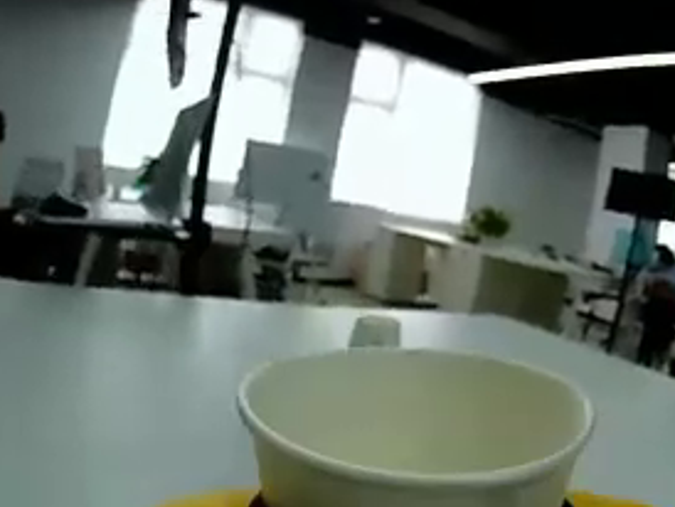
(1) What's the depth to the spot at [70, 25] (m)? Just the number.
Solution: 4.2
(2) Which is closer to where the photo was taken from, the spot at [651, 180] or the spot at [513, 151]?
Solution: spot at [651, 180]
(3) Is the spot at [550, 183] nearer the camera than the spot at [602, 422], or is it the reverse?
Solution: spot at [602, 422]
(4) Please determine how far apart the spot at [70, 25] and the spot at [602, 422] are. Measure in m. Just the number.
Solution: 5.3
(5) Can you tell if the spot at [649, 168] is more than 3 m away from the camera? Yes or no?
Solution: Yes.
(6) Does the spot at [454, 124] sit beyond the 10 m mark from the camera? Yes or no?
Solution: No.
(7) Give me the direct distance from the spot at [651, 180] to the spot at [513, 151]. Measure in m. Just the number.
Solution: 3.0
